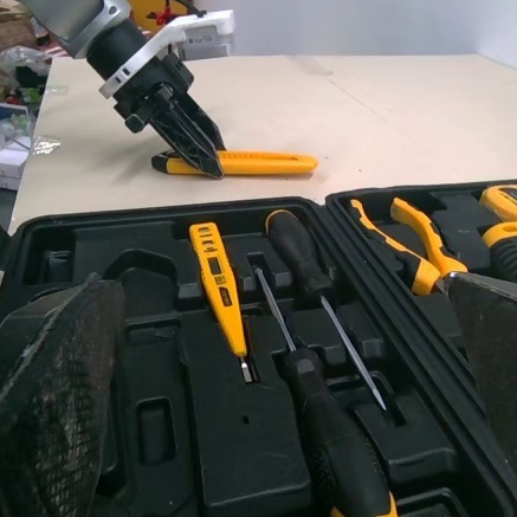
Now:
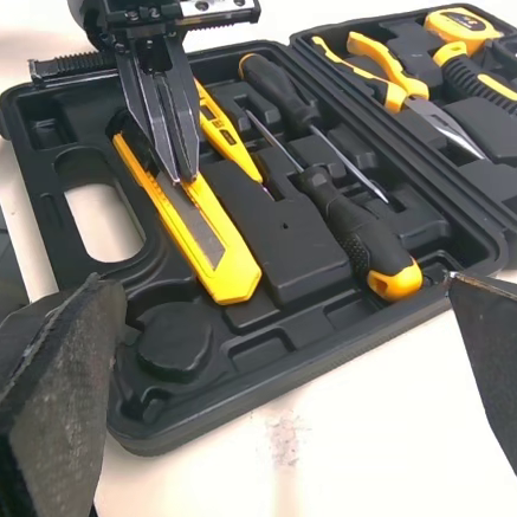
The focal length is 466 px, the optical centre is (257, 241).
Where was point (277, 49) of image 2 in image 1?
[309, 208]
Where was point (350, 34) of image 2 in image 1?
[394, 200]
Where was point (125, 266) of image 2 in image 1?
hidden
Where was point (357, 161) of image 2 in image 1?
[363, 348]
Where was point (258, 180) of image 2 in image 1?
[240, 353]
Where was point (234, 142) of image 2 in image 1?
[230, 303]
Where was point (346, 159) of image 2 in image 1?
[349, 343]
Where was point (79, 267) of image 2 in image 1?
out of view
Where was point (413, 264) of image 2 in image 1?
[391, 511]
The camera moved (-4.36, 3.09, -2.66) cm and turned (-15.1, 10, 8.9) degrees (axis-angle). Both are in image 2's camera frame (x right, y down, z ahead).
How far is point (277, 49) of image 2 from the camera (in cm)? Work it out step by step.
In image 1: (309, 208)
Lens distortion: small
Corrected for the turn = (309, 208) rotated by (15.1, -10, -8.9) degrees = (212, 78)
Disparity in x = 212 - 277 = -65 px
Pixels from centre = 212 - 257 = -45 px
Depth = (focal length * move right - pixels from centre * move ahead) / disparity = (466 * (-4.36) - (-45) * (-2.66)) / (-65) = (-2031.76 - 119.7) / (-65) = -2151.46 / (-65) = 33.1 cm
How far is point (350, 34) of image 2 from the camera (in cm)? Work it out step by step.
In image 1: (394, 200)
Lens distortion: small
Corrected for the turn = (394, 200) rotated by (15.1, -10, -8.9) degrees = (297, 59)
Disparity in x = 297 - 350 = -53 px
Pixels from centre = 297 - 257 = 40 px
Depth = (focal length * move right - pixels from centre * move ahead) / disparity = (466 * (-4.36) - 40 * (-2.66)) / (-53) = (-2031.76 - (-106.4)) / (-53) = -1925.36 / (-53) = 36.3 cm
